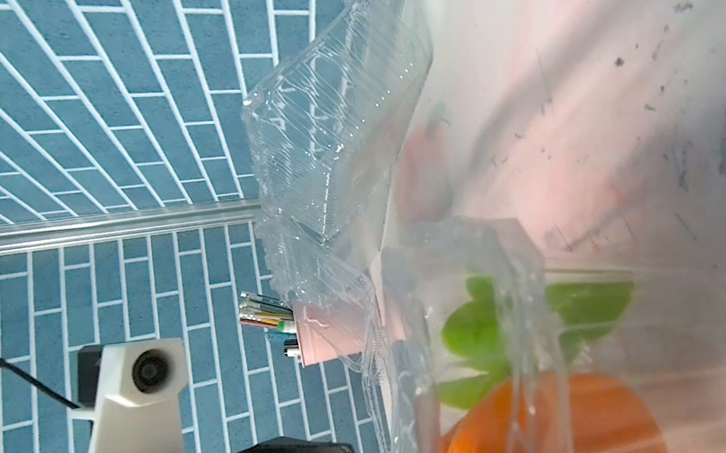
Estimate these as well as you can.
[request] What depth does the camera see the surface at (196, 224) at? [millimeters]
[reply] 894 millimeters
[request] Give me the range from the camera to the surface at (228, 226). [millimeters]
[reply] 904 millimeters
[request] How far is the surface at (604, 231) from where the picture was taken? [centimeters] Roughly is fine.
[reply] 15 centimeters
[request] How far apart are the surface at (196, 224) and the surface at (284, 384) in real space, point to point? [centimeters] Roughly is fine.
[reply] 31 centimeters
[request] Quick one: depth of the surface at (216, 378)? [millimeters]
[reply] 815 millimeters
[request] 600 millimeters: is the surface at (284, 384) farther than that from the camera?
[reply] yep
